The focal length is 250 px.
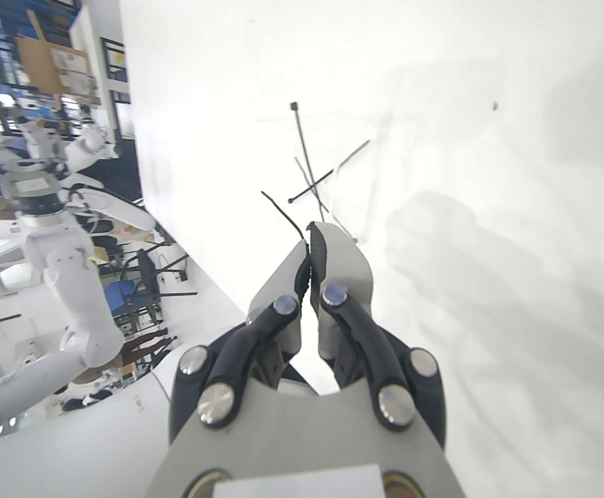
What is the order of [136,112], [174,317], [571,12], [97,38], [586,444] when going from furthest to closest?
1. [174,317]
2. [97,38]
3. [136,112]
4. [586,444]
5. [571,12]

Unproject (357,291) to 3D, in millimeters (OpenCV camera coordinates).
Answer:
(21, 15, 84)

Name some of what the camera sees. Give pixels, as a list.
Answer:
- zip tie (281, 213)

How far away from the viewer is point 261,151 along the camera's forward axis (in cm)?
26.0

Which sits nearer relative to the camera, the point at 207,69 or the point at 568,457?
the point at 568,457

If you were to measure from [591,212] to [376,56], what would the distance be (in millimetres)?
145

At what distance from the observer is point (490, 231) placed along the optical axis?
123 millimetres

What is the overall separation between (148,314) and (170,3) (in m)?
5.02

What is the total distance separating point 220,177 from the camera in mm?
343

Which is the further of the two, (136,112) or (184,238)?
(136,112)

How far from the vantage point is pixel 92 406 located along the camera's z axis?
47.2 cm

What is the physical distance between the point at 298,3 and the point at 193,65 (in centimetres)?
21.9

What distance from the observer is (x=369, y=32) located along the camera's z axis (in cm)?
14.9

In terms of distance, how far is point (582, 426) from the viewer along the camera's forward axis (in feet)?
0.36

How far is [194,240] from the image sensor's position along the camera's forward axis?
0.47m

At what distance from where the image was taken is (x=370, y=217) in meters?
0.18

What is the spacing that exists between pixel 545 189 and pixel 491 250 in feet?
0.12

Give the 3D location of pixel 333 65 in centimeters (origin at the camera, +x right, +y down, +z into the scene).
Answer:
(2.5, -13.9, 17.3)
